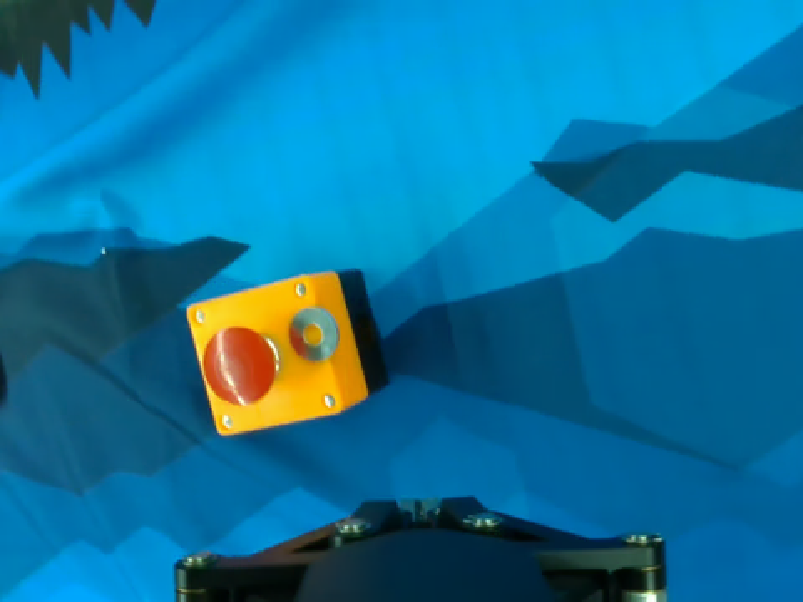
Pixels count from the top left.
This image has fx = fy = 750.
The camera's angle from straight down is 23 degrees.
